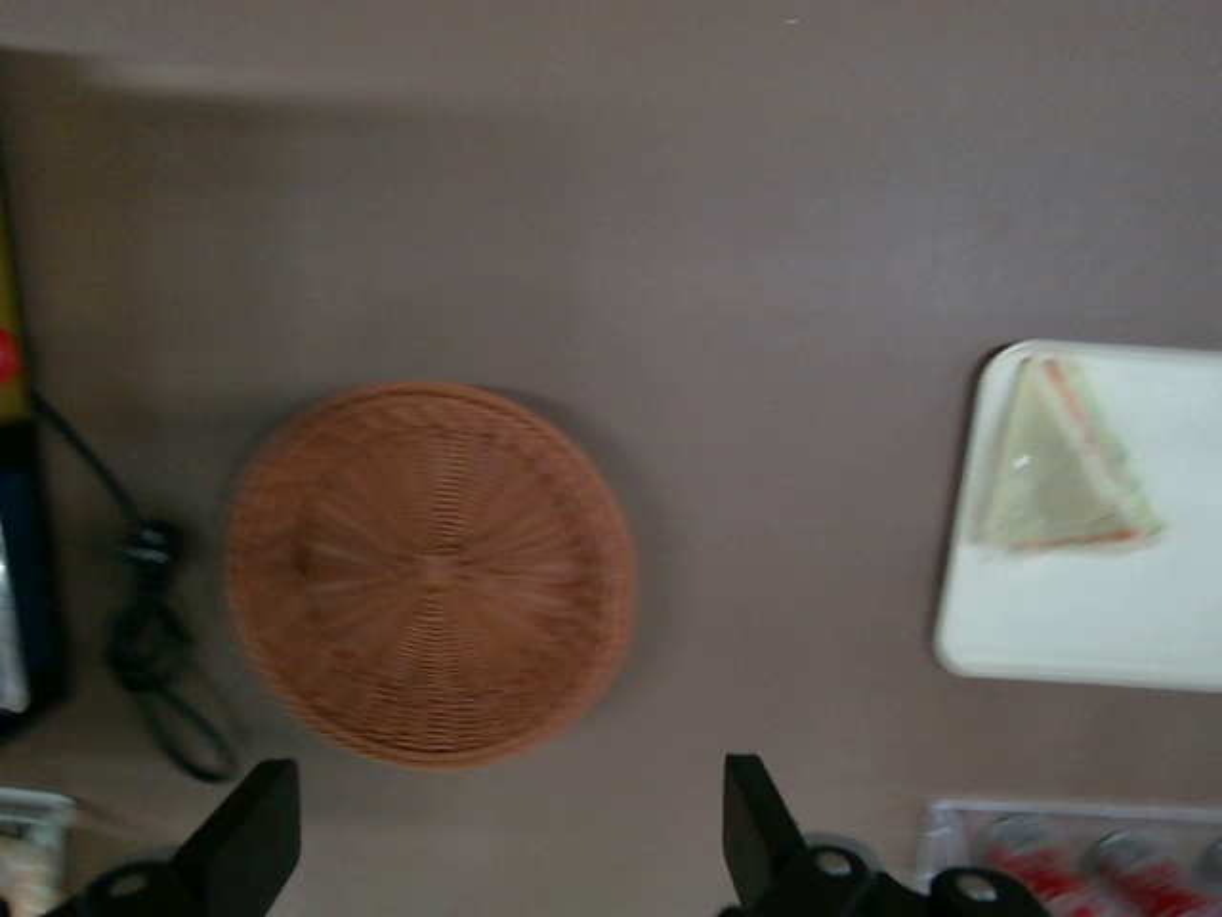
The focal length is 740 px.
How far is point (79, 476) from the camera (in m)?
0.566
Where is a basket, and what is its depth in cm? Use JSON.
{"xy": [430, 558], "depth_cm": 57.2}
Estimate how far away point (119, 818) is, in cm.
61.6
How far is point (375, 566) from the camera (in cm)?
57.2
